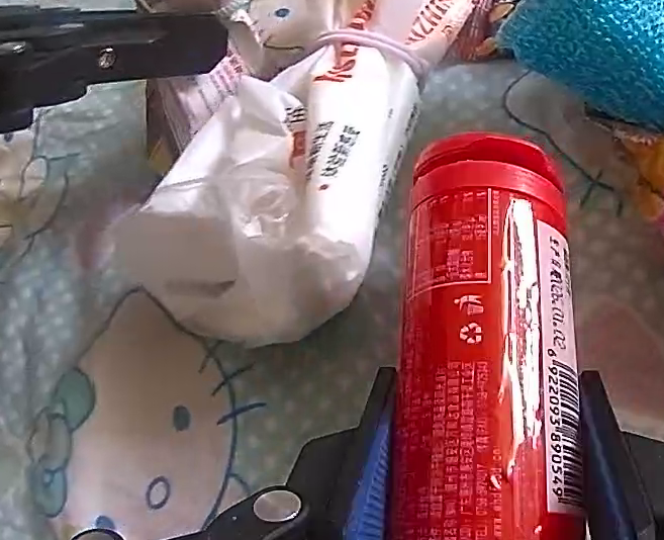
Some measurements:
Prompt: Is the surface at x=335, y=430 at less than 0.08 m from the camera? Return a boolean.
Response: False

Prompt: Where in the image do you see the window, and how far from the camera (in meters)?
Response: Not in this picture.

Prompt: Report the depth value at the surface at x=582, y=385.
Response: 0.104 m.

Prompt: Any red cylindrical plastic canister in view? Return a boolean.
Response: True

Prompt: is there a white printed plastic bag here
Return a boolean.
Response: True

